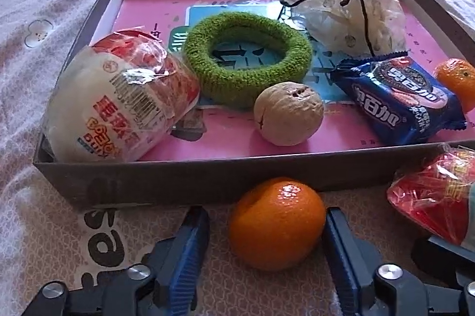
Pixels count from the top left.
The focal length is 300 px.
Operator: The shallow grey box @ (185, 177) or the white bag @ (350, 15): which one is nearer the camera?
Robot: The shallow grey box
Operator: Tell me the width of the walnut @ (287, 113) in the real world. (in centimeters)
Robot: About 3.3 centimetres
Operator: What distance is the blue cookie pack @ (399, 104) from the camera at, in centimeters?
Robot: About 14.5 centimetres
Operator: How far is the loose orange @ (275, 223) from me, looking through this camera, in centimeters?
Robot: About 10.1 centimetres
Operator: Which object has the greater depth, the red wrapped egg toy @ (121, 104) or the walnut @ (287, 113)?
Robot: The walnut
